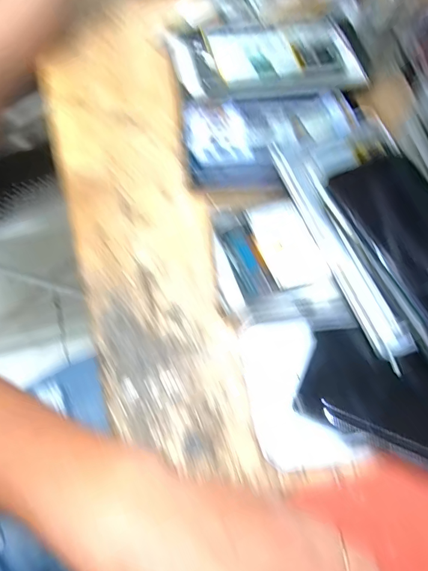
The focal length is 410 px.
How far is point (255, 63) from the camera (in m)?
0.410
